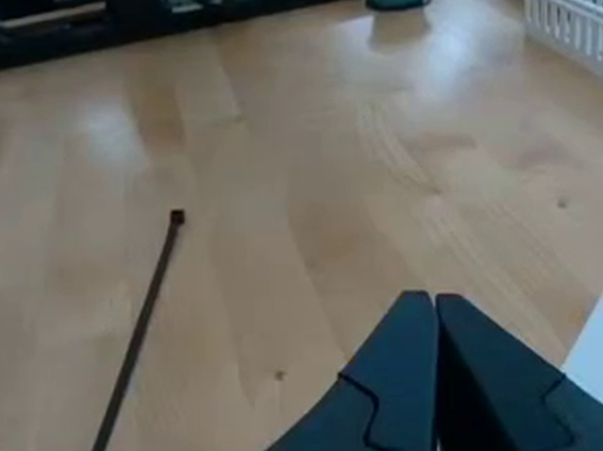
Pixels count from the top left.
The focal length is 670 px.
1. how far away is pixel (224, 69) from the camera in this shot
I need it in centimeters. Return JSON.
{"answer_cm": 61.4}
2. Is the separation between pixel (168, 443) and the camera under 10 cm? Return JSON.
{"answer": false}
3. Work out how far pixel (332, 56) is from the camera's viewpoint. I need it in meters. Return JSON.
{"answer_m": 0.605}
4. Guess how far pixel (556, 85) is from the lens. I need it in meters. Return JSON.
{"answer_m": 0.502}
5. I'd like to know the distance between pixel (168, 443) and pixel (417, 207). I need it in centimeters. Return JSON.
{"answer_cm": 19.9}
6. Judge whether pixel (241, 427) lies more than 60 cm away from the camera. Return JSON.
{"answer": false}
